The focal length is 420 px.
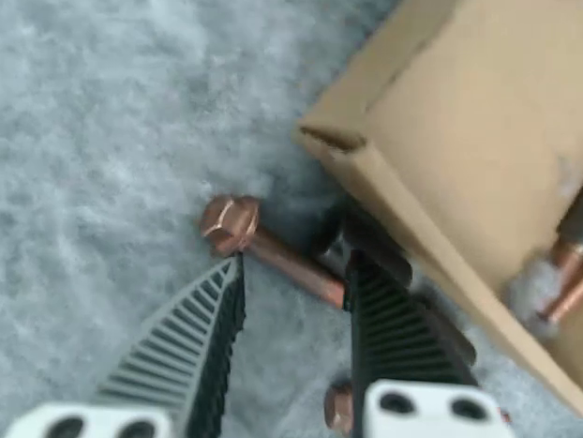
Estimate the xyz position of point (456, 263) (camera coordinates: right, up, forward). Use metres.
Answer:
(0.044, -0.012, 0.112)

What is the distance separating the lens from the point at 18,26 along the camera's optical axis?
111mm

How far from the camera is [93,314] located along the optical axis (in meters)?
0.13

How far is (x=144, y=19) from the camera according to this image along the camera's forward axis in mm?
118

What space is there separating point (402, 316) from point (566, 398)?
7.7cm

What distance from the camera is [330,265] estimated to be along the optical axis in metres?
0.14

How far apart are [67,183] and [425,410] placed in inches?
4.28

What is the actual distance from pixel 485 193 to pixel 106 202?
131 mm

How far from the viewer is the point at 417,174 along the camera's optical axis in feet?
0.49

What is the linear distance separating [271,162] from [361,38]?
0.05 m

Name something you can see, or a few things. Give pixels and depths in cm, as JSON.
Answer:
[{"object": "copper hex-flange bolt", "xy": [272, 253], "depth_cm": 13.2}]

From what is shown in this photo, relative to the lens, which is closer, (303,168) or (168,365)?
(168,365)

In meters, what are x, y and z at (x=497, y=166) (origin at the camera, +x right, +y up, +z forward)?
(0.076, 0.019, 0.157)

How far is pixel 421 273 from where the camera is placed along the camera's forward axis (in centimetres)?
15.9

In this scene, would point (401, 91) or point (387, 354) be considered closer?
point (387, 354)

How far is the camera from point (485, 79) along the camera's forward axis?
14.9 cm

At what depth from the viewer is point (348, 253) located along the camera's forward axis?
13.7cm
